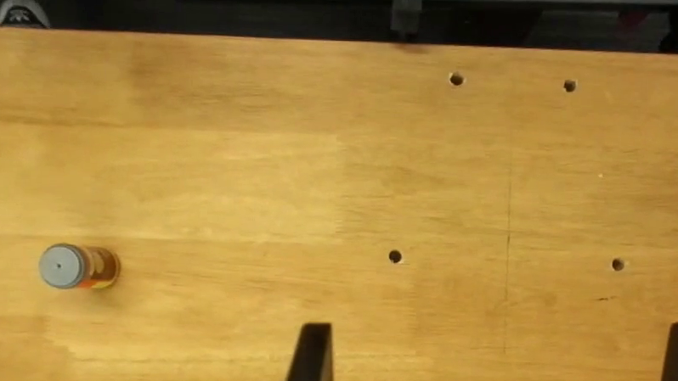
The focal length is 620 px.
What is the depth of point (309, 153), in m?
0.439
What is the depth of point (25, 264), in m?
0.435
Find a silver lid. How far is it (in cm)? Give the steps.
Pixel: (63, 260)
Opposite edges: (39, 266), (85, 266)
Span in pixels = 85 - 39 = 46 px
Physical span ≈ 2.8 cm
Depth = focal length × physical span / span in pixels = 620 × 2.8 / 46 = 37.7 cm
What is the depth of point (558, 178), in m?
0.445
